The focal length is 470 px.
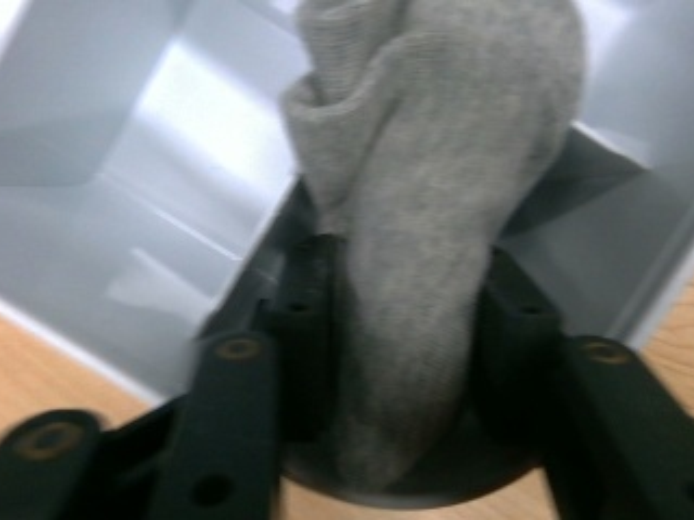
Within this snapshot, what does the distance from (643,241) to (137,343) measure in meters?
0.091

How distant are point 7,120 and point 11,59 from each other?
1.4 cm

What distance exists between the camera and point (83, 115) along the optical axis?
0.125 metres

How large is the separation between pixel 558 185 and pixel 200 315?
0.312 ft

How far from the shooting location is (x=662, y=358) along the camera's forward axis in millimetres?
151

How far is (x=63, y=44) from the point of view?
0.105 meters

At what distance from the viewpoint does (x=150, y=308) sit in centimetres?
9.9

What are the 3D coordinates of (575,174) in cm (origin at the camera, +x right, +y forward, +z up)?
(5.4, 11.0, 2.0)

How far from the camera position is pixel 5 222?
9.6cm

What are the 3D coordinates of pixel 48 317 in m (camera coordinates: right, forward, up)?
(-0.047, 0.075, -0.009)

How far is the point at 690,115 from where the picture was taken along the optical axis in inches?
3.52

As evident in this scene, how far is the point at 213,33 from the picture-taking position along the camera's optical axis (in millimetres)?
142

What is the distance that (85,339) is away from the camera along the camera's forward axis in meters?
0.075

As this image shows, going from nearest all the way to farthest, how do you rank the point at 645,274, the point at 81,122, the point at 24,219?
the point at 645,274
the point at 24,219
the point at 81,122

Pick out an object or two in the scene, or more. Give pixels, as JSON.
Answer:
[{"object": "grey folded sock", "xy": [428, 206]}]

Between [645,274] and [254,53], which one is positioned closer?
[645,274]

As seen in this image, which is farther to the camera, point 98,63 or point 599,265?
point 98,63
